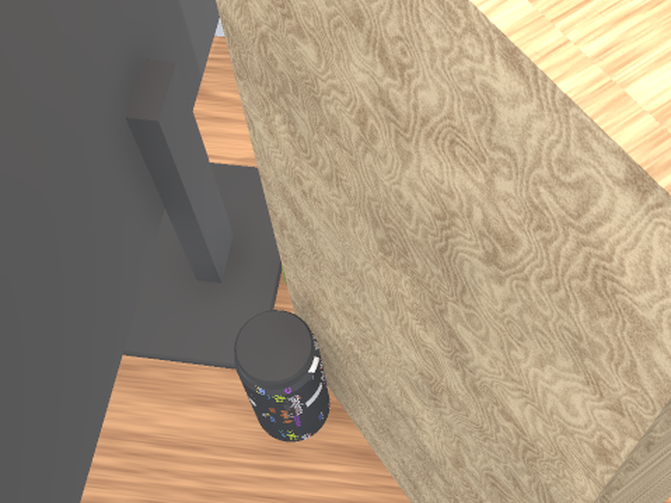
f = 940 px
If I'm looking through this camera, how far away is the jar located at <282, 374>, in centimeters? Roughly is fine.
73 cm
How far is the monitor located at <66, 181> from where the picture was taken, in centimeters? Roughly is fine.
60 cm
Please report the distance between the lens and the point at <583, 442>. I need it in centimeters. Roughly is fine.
36 cm
